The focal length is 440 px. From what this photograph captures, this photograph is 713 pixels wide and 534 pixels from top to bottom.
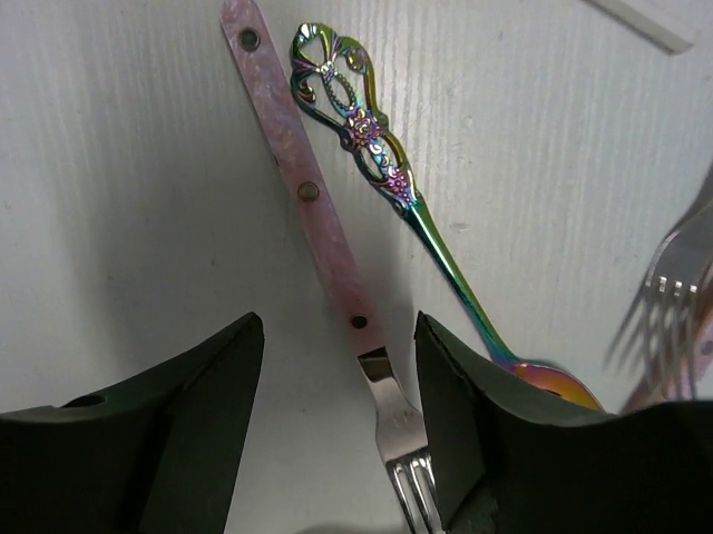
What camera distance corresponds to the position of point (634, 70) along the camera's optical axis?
14.3 centimetres

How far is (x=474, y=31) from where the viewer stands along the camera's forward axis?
0.441 feet

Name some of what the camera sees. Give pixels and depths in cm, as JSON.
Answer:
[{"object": "iridescent ornate spoon", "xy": [379, 156], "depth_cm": 14.1}, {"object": "pink-handled fork", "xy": [319, 211], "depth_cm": 13.8}]

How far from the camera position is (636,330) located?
0.565 ft

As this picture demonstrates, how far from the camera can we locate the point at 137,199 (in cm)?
13.9

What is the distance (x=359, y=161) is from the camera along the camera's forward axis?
14.2cm

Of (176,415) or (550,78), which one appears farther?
(550,78)

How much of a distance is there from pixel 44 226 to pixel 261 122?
7.8 cm

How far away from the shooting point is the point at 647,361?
177mm

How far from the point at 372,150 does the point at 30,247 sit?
11.5 centimetres

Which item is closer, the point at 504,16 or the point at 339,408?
the point at 504,16

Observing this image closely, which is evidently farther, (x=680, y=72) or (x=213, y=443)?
(x=680, y=72)

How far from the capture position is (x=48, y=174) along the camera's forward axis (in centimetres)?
13.4

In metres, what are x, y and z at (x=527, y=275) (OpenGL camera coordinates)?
(0.063, -0.001, -0.160)

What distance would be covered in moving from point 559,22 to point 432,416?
0.415 feet

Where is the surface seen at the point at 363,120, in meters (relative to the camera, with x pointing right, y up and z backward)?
(0.002, 0.048, -0.138)

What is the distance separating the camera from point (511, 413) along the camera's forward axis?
66 mm

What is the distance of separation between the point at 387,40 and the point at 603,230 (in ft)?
0.333
